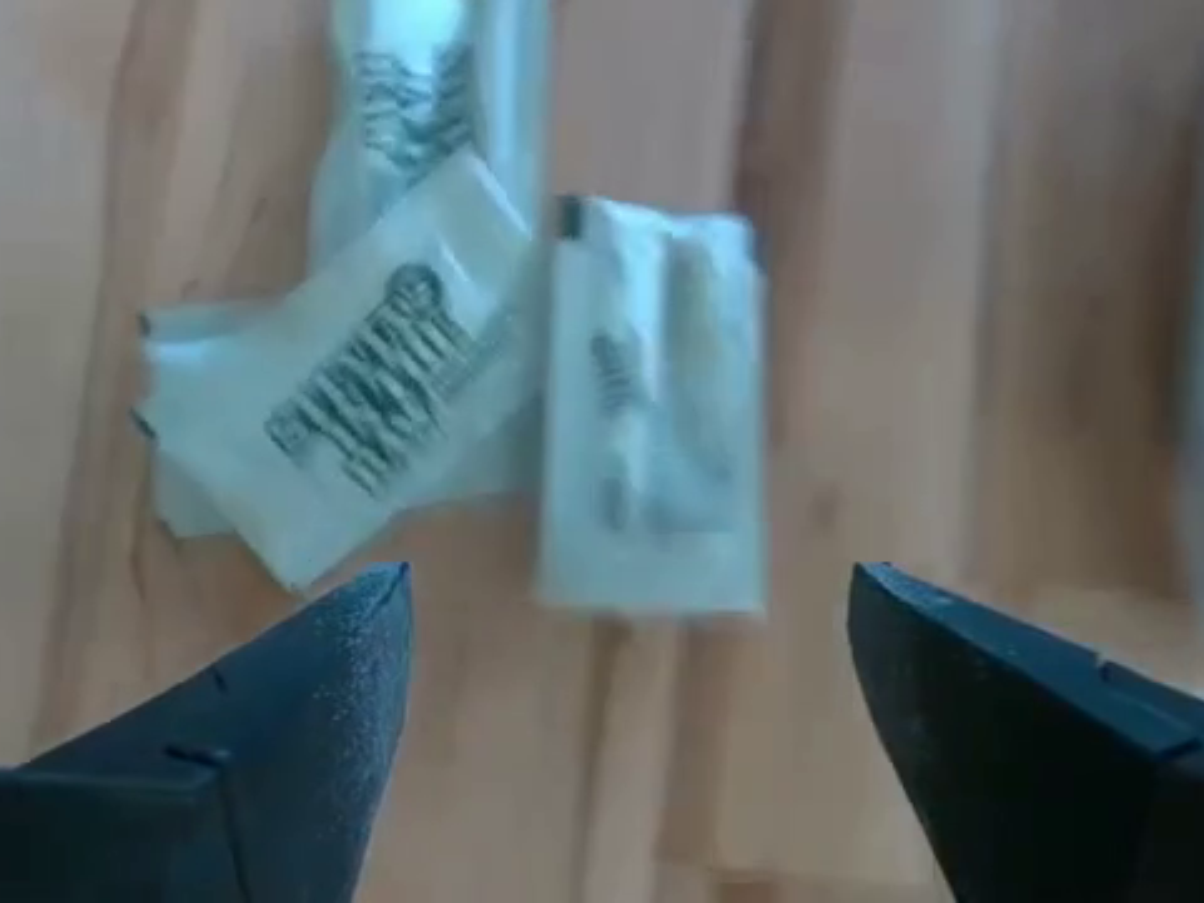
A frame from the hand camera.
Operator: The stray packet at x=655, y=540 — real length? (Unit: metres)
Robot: ~0.064 metres
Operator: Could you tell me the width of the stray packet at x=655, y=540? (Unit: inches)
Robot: ~1.4 inches
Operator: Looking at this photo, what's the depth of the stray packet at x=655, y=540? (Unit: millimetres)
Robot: ~129 millimetres
